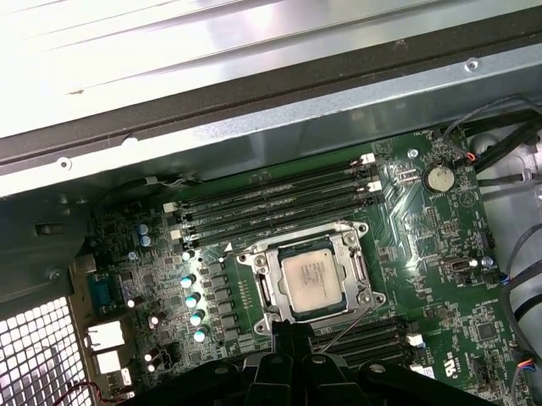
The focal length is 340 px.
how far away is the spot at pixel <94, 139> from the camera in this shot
~4.3 in
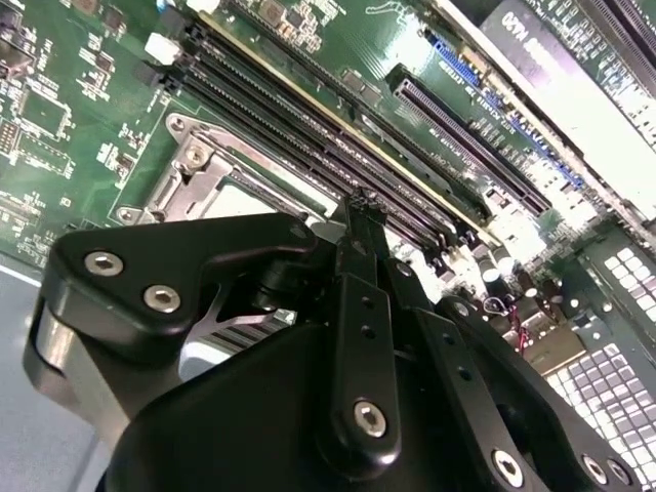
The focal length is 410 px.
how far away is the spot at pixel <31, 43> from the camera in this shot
~5.8 in
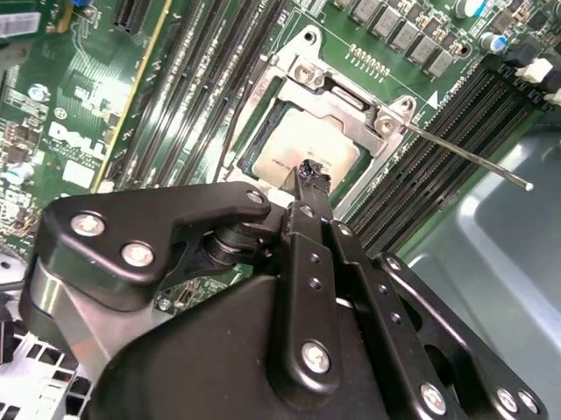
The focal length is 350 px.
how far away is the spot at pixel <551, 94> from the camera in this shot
~6.0 in
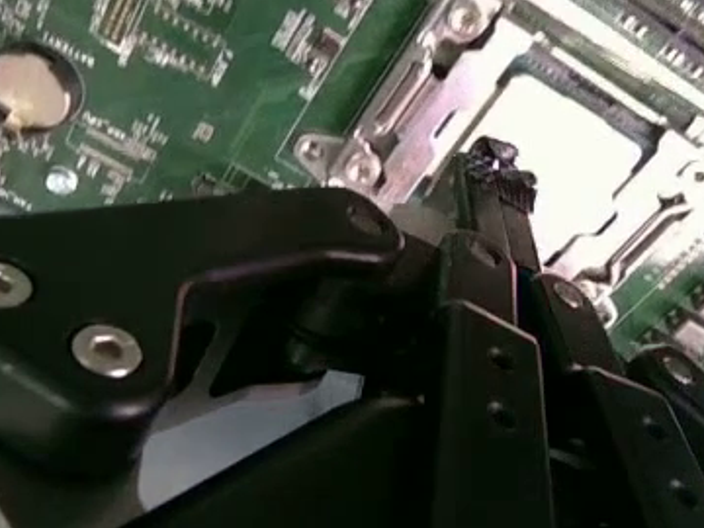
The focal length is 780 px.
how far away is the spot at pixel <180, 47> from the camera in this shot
~7.4 in
